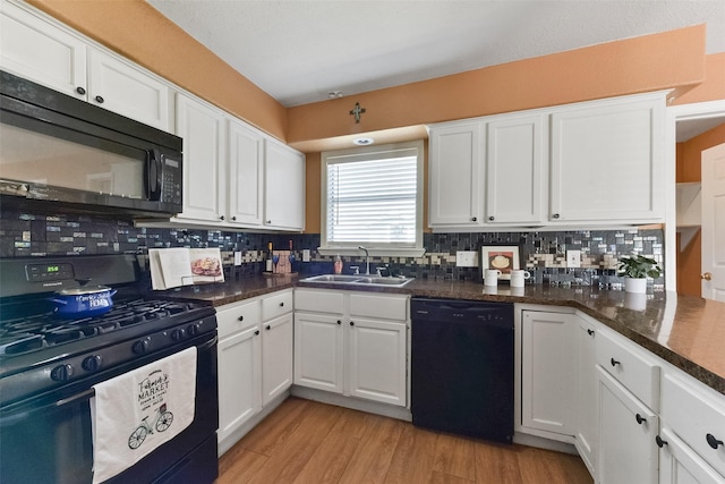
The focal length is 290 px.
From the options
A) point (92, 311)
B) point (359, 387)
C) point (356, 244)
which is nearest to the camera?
point (92, 311)

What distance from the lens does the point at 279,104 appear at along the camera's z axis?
8.45 ft

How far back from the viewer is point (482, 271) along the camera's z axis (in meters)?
2.30

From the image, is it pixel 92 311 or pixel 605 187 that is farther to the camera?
pixel 605 187

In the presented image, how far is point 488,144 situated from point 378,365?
5.79 feet

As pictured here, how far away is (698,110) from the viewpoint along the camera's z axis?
74.1 inches

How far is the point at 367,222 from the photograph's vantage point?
275 centimetres

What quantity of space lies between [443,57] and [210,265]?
2.19 metres

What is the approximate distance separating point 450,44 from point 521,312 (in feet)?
5.69

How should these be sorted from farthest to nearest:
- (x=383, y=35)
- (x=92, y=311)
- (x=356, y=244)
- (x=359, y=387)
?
(x=356, y=244) → (x=359, y=387) → (x=383, y=35) → (x=92, y=311)

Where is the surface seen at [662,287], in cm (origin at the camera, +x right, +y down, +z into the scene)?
(205, 31, 196)

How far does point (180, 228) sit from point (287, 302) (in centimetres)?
92

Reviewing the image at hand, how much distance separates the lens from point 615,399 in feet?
3.87

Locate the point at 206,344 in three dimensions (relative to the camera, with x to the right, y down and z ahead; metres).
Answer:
(-0.77, 0.50, 1.42)

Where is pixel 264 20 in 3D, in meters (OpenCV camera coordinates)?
(-0.56, -1.26, 1.64)

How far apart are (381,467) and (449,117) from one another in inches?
91.4

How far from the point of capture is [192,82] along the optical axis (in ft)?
5.76

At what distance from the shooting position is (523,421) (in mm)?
1730

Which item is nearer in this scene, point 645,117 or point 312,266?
point 645,117

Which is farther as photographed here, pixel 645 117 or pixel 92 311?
pixel 645 117

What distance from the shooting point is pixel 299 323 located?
2219 millimetres

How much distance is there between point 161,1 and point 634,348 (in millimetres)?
2689

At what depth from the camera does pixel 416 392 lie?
1.91 metres
